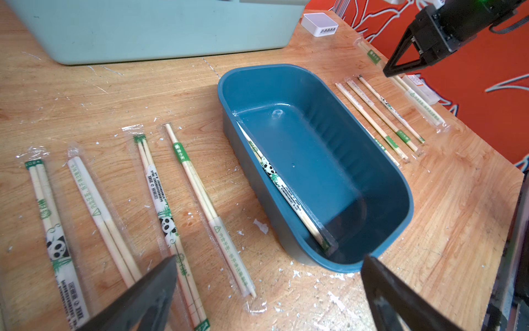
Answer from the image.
Projected onto the approach axis, the distance from the fingertips to the shallow dark blue plastic tray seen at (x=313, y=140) comes to 21.4 cm.
The arm's lateral step to align the jaws with the shallow dark blue plastic tray is 7.3 cm right.
